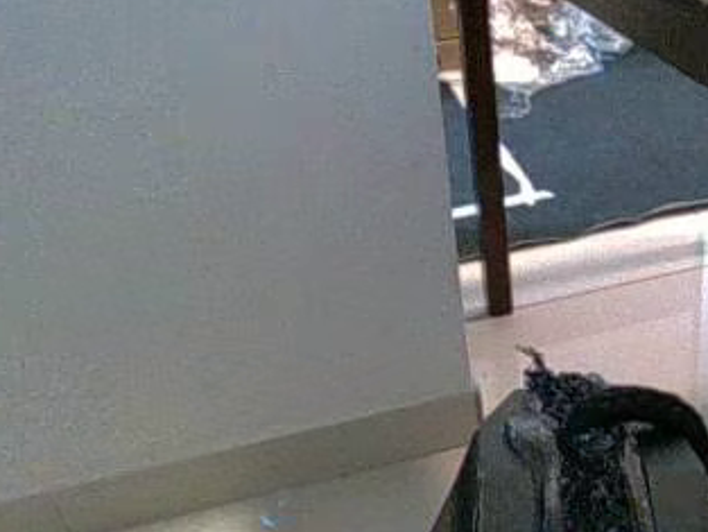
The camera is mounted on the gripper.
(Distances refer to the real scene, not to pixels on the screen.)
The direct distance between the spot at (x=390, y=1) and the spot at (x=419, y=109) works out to 12 centimetres.
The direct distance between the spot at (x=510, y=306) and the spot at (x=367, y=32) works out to 58 centimetres.
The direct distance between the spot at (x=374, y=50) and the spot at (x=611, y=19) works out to 29 centimetres.
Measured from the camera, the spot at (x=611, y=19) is 74 centimetres away.
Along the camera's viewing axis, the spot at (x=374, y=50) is 96 centimetres out.
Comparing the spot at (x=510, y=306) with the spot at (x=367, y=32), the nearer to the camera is the spot at (x=367, y=32).
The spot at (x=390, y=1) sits 94 centimetres from the camera.
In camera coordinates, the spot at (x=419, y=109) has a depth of 99 centimetres.
